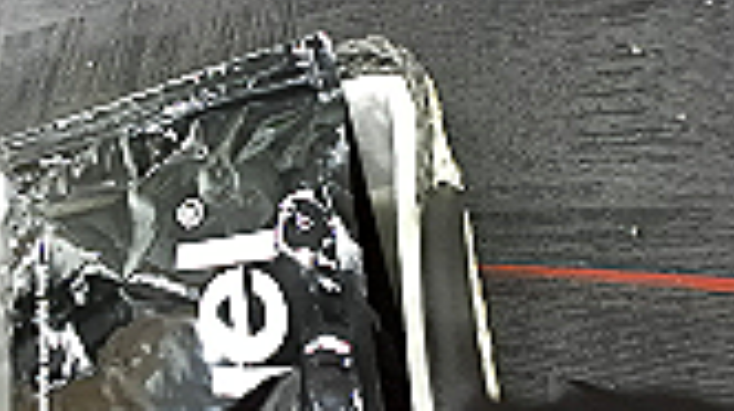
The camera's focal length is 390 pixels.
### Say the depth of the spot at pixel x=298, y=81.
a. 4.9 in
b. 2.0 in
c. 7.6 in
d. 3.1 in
c

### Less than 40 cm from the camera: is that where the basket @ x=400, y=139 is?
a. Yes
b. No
a

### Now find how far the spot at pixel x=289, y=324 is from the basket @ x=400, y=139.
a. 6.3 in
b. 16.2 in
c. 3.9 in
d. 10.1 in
c

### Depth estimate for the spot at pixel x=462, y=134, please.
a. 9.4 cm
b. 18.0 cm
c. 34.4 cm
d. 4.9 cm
c

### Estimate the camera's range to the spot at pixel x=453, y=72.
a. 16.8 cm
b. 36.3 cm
b

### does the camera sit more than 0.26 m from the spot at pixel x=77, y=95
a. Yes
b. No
a

